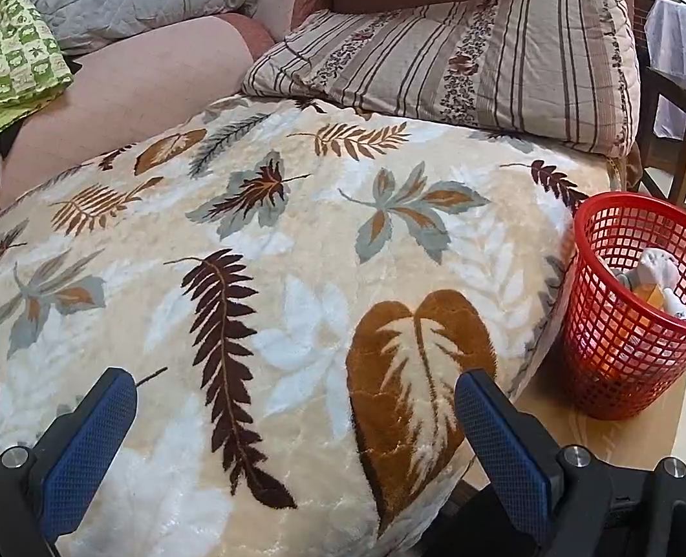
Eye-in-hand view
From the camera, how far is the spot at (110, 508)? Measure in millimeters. Around 164 mm.
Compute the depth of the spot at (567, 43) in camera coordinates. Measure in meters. Around 0.426 m.
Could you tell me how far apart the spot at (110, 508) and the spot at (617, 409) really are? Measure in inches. Around 17.7 in.
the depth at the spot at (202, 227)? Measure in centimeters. Around 38.8 cm.
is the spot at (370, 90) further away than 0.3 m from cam Yes.
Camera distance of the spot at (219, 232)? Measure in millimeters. Around 381 mm.
